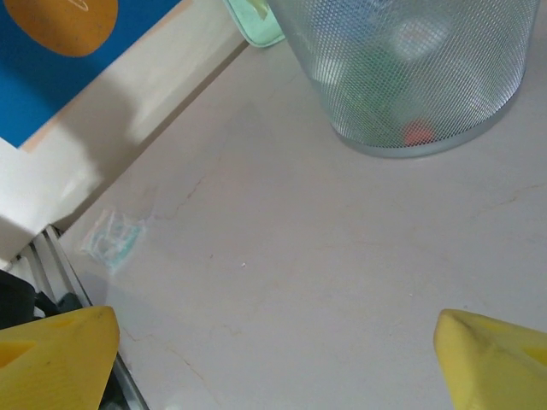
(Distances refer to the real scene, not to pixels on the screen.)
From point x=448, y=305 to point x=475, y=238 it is 0.063 m.
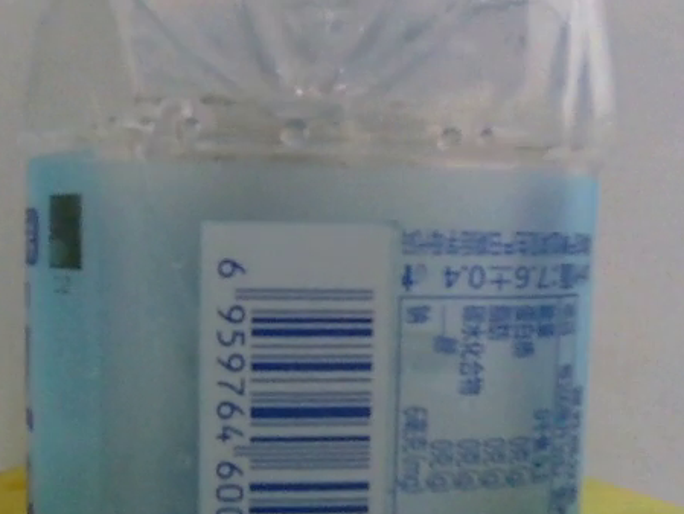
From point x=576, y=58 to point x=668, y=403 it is 0.067 m.
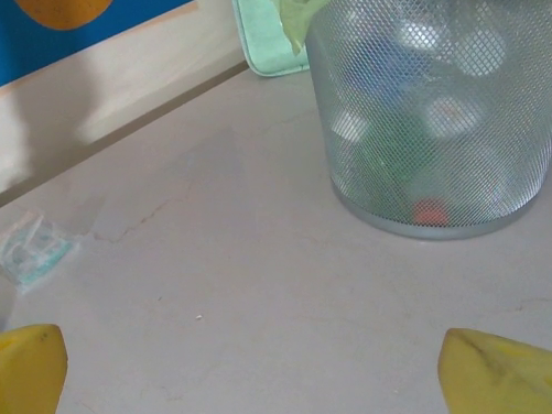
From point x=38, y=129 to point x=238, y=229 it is 0.381 m.
